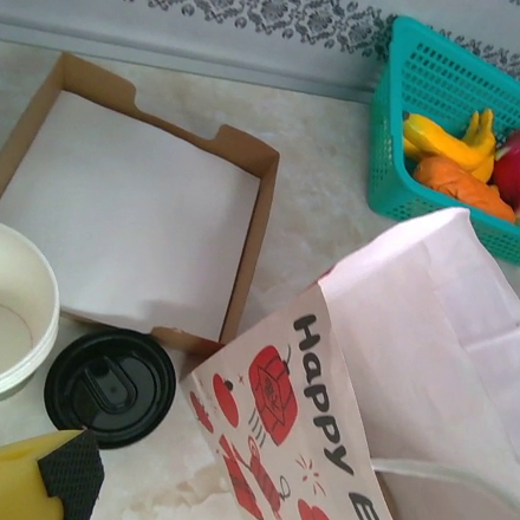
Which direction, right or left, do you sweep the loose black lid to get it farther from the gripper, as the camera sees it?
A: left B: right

A

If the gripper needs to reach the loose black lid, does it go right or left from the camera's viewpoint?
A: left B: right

A

